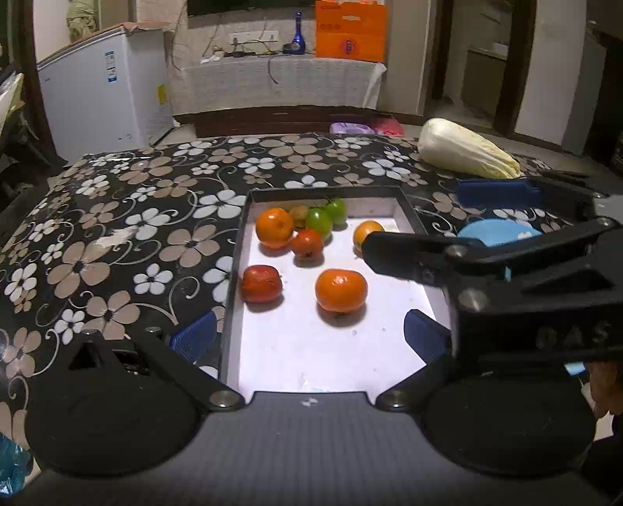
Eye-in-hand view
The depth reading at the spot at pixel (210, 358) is 20.2 centimeters.
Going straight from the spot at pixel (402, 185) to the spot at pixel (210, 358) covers 34.7 centimeters.
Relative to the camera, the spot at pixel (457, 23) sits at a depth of 227.4 centimeters.
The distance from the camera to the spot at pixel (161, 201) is 37.1 centimeters.
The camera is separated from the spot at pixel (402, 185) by 41.2 centimeters.
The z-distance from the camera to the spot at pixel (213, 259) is 29.0 centimeters.
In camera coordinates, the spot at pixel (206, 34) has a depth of 157.3 centimeters.
